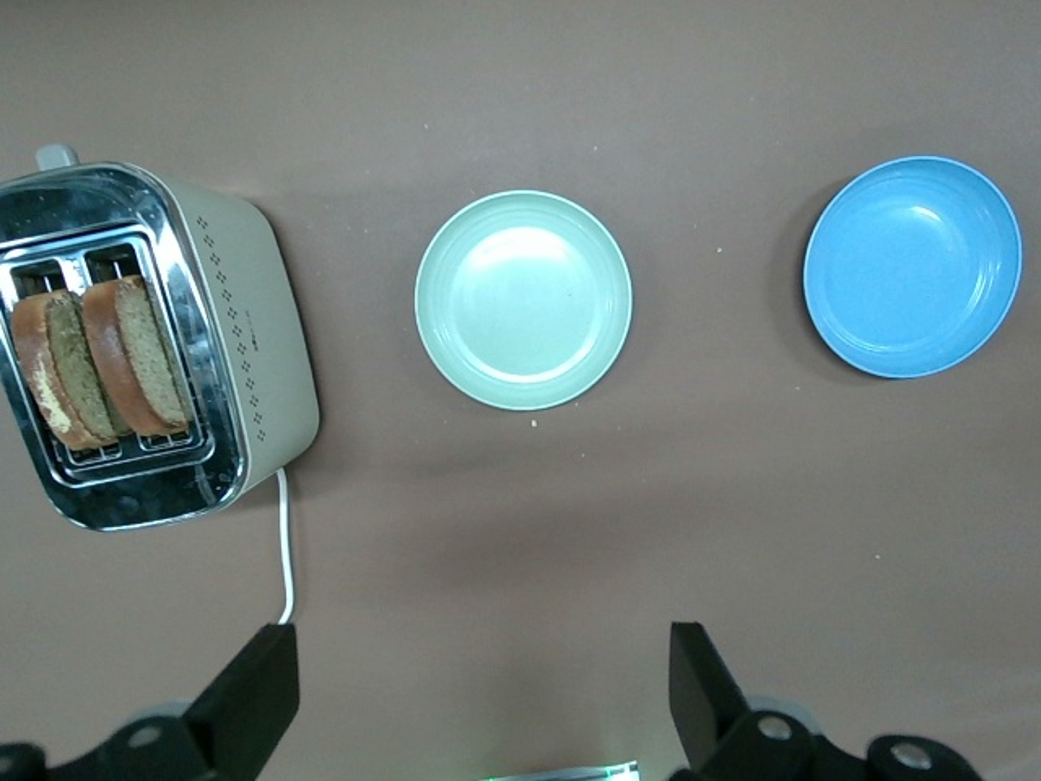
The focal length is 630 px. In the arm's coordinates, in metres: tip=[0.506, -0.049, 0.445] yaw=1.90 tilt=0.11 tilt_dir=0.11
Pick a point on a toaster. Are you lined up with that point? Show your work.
Toaster: at (262, 335)
Going straight down, the gripper lands at: (526, 371)
Gap right in the picture ≈ -0.208 m
Gap up in the picture ≈ 0.047 m
Picture right, in the arm's axes = (cos(yaw), sin(yaw)) = (cos(1.90), sin(1.90)) = (-0.323, 0.946)
Picture up, in the arm's axes = (-sin(yaw), cos(yaw)) = (-0.946, -0.323)
Move = gap right × picture right + gap up × picture up = -0.208 × (-0.323, 0.946) + 0.047 × (-0.946, -0.323) = (0.023, -0.212) m
Goal = tip + move = (0.506, -0.049) + (0.023, -0.212) = (0.529, -0.261) m
Length of the move = √(0.023² + (-0.212)²) = 0.213 m
Lined up (within 0.02 m)? 0.213 ≥ 0.02, so no
